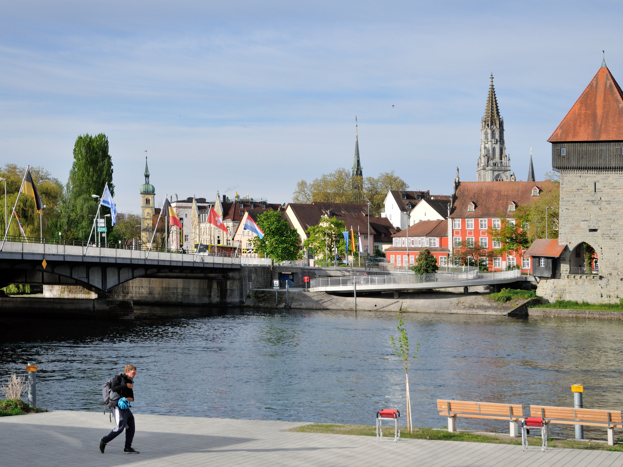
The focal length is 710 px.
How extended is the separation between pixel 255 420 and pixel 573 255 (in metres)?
55.9

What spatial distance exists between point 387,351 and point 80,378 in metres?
18.0

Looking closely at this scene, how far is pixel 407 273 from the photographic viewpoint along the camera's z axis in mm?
77249

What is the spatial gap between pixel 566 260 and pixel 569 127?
42.3 feet

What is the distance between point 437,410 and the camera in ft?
84.1

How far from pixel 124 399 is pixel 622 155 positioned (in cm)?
6094

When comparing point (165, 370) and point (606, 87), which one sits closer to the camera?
point (165, 370)

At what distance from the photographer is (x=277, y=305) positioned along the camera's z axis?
77.2m

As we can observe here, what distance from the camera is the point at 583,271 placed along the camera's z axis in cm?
7086

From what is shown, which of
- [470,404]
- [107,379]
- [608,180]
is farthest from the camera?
[608,180]

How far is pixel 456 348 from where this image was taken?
4365 cm

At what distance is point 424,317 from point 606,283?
684 inches

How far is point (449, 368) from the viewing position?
3656cm

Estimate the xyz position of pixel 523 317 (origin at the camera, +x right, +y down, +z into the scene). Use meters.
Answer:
(19.18, 7.61, 64.20)

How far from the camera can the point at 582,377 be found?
3388 cm

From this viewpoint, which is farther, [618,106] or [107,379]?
[618,106]

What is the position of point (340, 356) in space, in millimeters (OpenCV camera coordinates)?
(1645, 7053, 40757)

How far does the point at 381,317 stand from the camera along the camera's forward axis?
65824 mm

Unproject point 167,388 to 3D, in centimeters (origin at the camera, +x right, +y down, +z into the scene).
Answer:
(-630, 679, 3141)

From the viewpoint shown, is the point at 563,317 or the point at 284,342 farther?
the point at 563,317

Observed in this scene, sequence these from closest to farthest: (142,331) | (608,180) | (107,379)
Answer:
(107,379)
(142,331)
(608,180)

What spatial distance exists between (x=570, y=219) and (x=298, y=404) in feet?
159

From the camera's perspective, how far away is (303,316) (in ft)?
221
